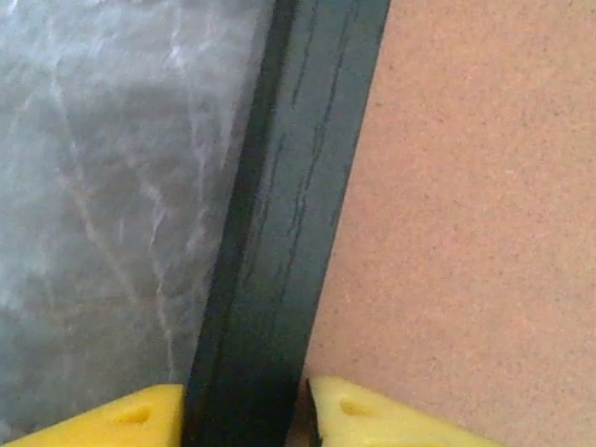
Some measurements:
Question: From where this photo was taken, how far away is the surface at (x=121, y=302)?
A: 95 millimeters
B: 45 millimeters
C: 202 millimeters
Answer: A

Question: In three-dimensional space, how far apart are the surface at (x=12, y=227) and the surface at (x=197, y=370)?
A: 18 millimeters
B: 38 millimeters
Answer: B

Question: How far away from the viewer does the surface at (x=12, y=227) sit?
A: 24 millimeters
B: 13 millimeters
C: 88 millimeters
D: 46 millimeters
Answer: C

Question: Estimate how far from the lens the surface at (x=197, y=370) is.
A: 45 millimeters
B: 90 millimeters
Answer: B

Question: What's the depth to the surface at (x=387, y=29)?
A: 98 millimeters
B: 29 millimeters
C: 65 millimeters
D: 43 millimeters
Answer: A

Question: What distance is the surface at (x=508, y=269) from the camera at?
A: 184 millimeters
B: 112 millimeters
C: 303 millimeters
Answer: B

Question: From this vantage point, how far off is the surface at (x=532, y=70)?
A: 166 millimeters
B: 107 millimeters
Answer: B

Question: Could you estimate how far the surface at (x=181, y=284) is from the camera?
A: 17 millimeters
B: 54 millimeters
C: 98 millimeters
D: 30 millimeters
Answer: C

